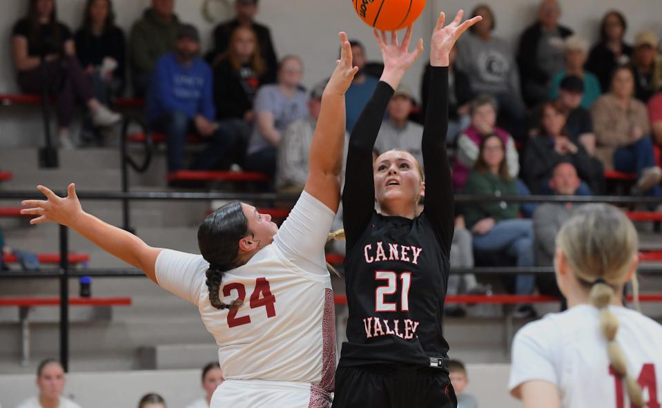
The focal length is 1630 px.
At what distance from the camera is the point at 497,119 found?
14921 mm

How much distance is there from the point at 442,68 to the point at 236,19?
9.60 metres

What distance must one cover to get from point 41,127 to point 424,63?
3.87m

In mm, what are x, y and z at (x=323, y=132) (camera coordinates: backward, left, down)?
(-5237, 24, -229)

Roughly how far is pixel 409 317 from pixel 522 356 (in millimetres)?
1435

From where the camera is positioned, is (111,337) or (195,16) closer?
(111,337)

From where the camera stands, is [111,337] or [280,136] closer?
[111,337]

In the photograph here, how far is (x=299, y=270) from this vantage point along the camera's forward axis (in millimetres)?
5172

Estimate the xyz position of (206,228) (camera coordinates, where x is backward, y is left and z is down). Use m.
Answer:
(-5.21, 0.40, 0.08)

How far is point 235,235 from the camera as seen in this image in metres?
5.19

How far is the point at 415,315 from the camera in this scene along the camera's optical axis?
16.9 feet

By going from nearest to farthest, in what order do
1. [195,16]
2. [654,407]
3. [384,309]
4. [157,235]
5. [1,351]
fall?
[654,407] → [384,309] → [1,351] → [157,235] → [195,16]

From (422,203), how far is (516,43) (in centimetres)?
636

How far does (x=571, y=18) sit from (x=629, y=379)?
13.9 metres

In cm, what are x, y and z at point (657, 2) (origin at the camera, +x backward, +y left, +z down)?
(-1774, -356, -220)

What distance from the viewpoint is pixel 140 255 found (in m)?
5.51

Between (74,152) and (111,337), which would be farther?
(74,152)

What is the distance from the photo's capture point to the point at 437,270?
528 cm

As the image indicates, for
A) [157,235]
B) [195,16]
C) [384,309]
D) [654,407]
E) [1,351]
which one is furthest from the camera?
[195,16]

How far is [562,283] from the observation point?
384 cm

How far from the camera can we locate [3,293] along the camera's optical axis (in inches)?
431

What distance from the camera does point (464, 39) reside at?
49.8 feet

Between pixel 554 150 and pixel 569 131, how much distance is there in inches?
39.5
